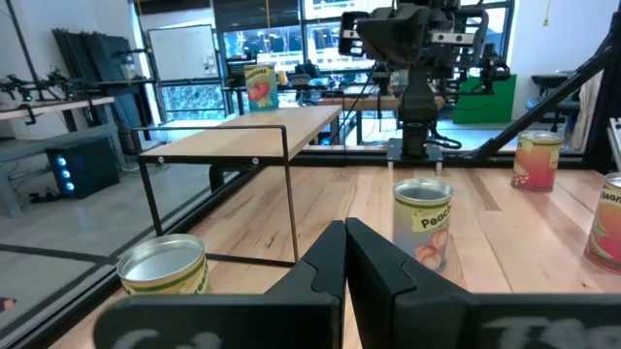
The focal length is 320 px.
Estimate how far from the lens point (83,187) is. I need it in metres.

2.860 metres from the camera.

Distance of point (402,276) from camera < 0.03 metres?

No.

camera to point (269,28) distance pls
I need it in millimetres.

Estimated at 4163 millimetres.

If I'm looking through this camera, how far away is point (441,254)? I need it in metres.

About 0.369 metres.

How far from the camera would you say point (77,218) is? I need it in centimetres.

Its depth is about 247.7 centimetres.

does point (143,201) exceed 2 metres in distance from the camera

Yes.

